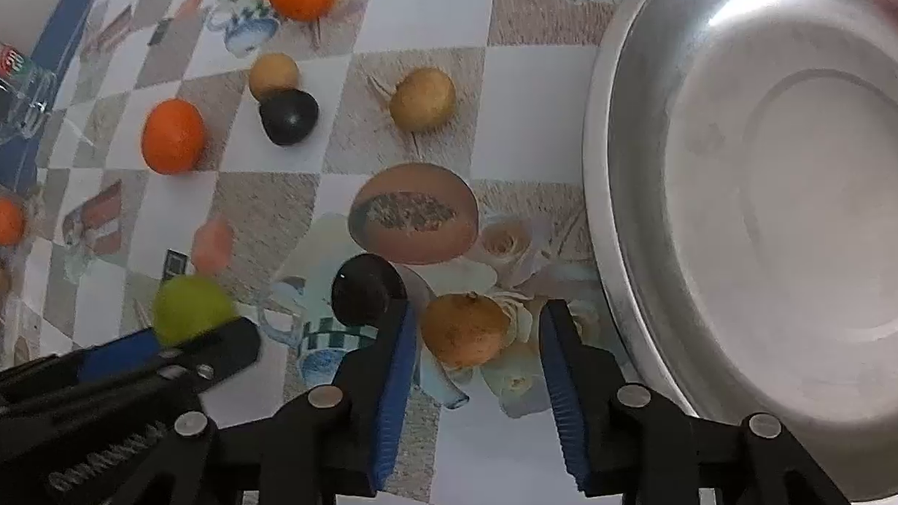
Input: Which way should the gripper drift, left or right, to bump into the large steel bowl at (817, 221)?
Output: Right
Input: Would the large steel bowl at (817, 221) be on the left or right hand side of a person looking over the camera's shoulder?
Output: Right
